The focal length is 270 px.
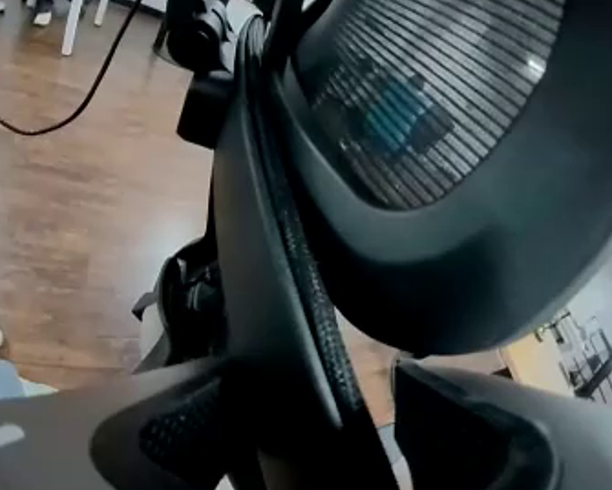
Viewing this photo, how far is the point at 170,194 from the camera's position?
54.00 inches

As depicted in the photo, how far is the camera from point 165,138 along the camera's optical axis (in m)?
1.552

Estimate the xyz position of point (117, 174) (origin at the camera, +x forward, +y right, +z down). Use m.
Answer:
(1.254, -0.974, -0.345)

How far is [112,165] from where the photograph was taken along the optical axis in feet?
4.135

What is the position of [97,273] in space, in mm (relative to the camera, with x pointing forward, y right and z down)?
(987, -844, 126)

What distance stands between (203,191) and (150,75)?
47.66 inches

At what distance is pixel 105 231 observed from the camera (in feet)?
3.565

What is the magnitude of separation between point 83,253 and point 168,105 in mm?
1254

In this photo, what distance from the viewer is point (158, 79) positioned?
5.895 ft

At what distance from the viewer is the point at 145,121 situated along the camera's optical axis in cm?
152.6

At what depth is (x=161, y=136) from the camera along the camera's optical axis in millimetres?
1539

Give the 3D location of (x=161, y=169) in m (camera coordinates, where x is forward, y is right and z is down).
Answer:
(1.418, -0.810, -0.410)

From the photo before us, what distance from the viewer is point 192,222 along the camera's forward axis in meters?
1.358

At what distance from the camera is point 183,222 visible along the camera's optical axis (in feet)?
4.366
